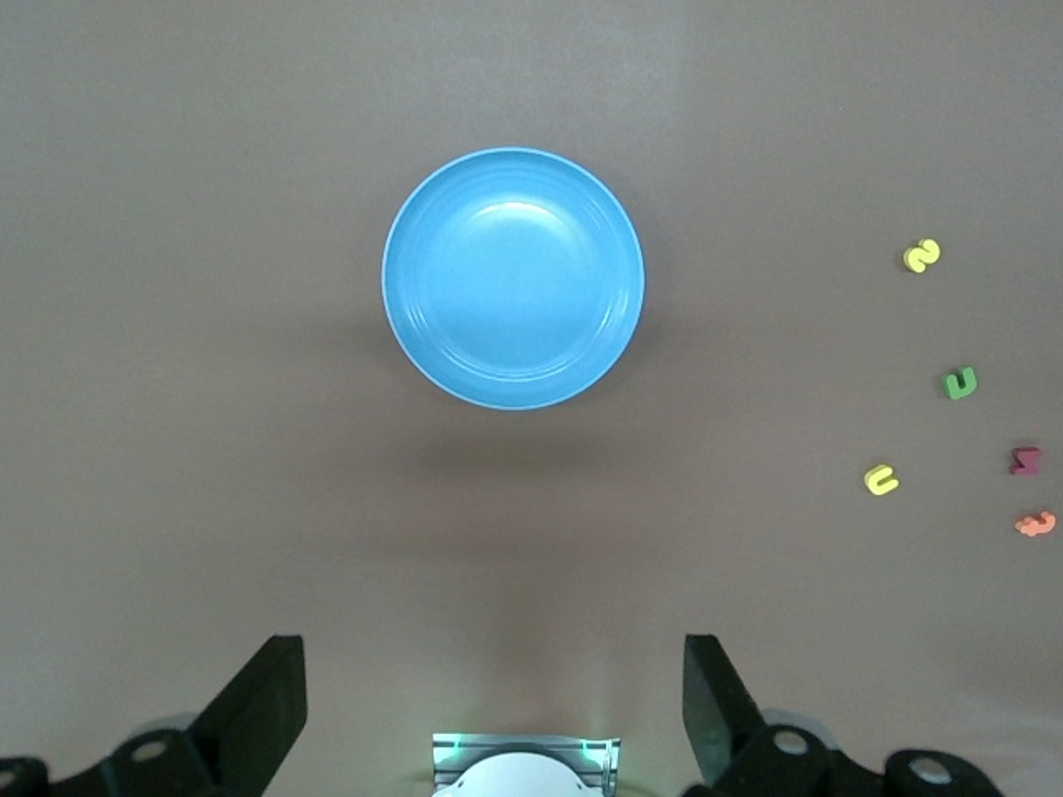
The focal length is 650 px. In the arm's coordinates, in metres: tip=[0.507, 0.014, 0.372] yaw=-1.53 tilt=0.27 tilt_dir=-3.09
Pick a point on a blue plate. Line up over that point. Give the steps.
Blue plate: at (515, 256)
Where the gripper would land: (520, 318)
Gap right in the image ≈ -0.002 m
Gap up in the image ≈ 0.049 m
Image right, in the arm's axes = (cos(yaw), sin(yaw)) = (cos(-1.53), sin(-1.53)) = (0.041, -0.999)
Image up, in the arm's axes = (-sin(yaw), cos(yaw)) = (0.999, 0.041)
Move = gap right · image right + gap up · image up = -0.002 · (0.041, -0.999) + 0.049 · (0.999, 0.041) = (0.049, 0.004) m
New position = tip + move = (0.507, 0.014) + (0.049, 0.004) = (0.556, 0.018) m
Distance to move = √(0.049² + 0.004²) = 0.049 m
Lined up before the move (within 0.02 m)? 0.049 ≥ 0.02, so no
